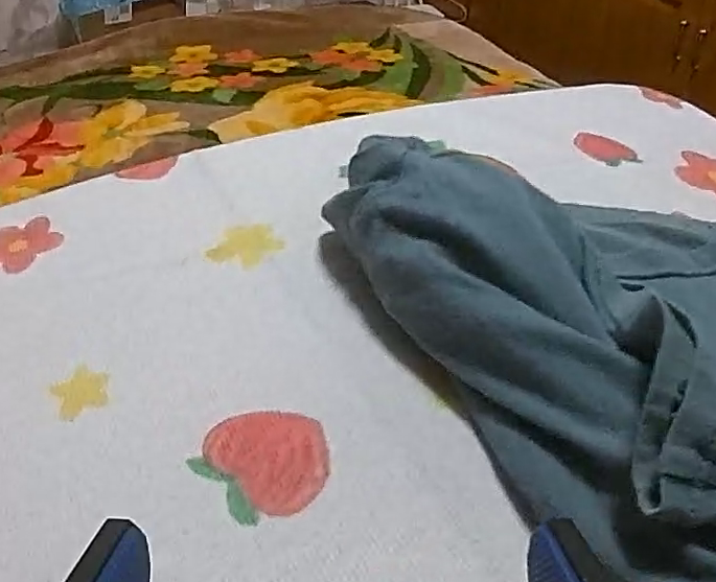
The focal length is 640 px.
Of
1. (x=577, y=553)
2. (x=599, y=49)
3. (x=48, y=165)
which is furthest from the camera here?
(x=599, y=49)

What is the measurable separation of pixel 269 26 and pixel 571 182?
106.9 cm

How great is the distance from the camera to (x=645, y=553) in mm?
128

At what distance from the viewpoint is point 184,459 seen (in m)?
0.152

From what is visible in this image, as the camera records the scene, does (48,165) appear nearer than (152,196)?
No

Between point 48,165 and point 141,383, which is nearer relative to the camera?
point 141,383

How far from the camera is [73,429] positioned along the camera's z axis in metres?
0.155

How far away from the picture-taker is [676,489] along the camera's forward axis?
0.128 meters

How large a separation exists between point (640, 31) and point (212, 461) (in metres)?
1.500

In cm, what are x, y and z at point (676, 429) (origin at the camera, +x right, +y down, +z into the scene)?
(7.6, 3.1, 13.7)

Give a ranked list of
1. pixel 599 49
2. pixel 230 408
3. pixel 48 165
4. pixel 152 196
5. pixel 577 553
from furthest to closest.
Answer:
1. pixel 599 49
2. pixel 48 165
3. pixel 152 196
4. pixel 230 408
5. pixel 577 553

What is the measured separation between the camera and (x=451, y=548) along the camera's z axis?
0.453 feet

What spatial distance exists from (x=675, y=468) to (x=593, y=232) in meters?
0.115

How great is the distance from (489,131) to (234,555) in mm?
231

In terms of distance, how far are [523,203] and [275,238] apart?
0.278ft

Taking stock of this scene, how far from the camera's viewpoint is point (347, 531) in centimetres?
14.0

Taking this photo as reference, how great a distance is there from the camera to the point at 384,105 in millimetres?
946

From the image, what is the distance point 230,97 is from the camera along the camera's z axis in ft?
3.101

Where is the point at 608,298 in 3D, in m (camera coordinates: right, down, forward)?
(0.073, 0.001, 0.178)

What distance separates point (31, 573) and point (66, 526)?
1.5 centimetres

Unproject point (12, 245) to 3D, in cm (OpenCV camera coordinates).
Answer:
(-12.7, -2.0, 21.5)

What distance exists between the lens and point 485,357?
6.50 inches

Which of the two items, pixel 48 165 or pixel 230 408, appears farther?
pixel 48 165
